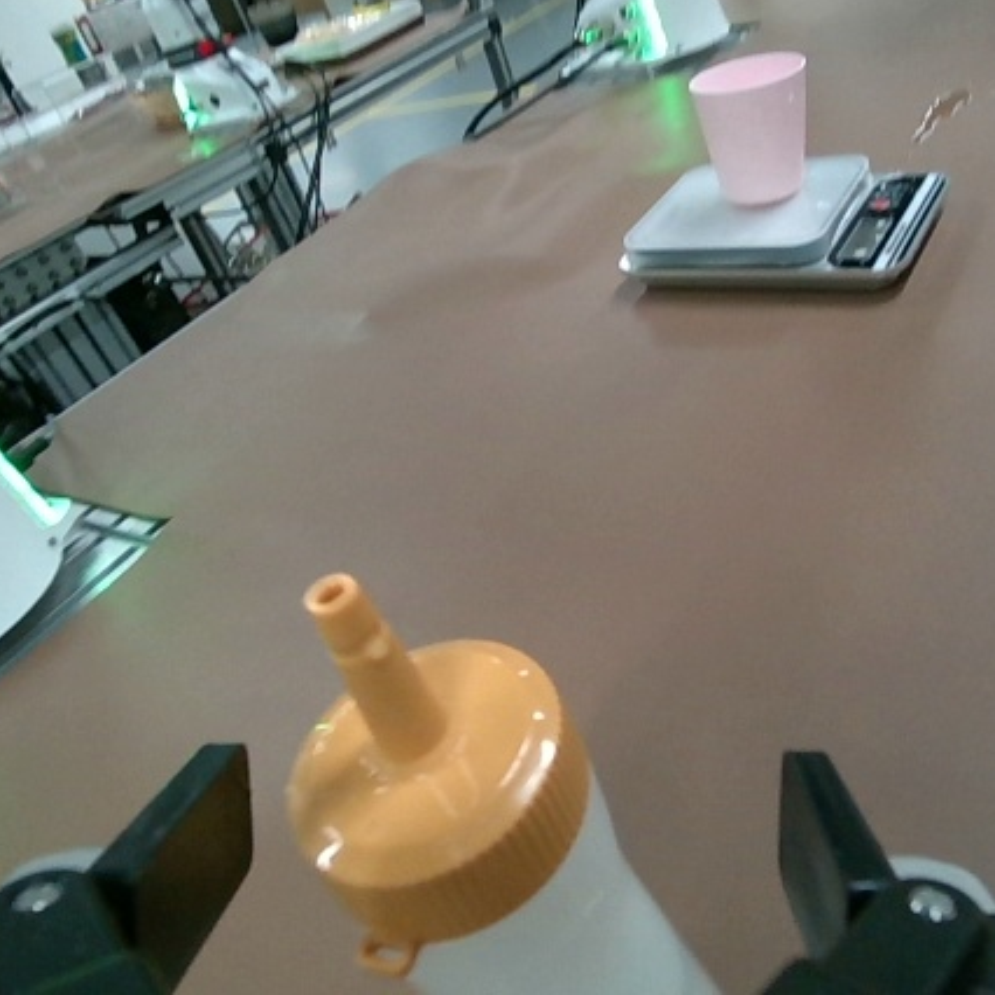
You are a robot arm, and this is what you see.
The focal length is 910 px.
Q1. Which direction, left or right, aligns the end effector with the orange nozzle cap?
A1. left

